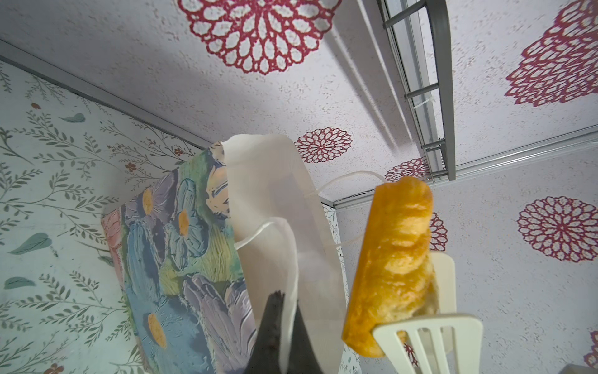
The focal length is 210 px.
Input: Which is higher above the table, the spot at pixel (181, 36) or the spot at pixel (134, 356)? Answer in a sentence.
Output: The one that's higher is the spot at pixel (181, 36).
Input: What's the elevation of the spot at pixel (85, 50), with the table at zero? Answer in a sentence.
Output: Relative to the table, the height of the spot at pixel (85, 50) is 4.6cm.
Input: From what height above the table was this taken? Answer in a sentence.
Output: The lens's height over the table is 37.9cm.
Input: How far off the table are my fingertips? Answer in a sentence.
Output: The tool tip's height over the table is 30.9cm.
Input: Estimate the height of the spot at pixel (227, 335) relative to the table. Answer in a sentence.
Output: The spot at pixel (227, 335) is 24.3cm above the table.
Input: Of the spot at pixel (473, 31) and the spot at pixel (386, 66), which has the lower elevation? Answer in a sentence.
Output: Of the spot at pixel (473, 31) and the spot at pixel (386, 66), the spot at pixel (386, 66) is lower.
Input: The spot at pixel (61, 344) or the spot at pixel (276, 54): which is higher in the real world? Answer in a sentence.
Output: Of the spot at pixel (61, 344) and the spot at pixel (276, 54), the spot at pixel (276, 54) is higher.
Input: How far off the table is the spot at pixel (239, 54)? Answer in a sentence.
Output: Relative to the table, the height of the spot at pixel (239, 54) is 19.5cm.
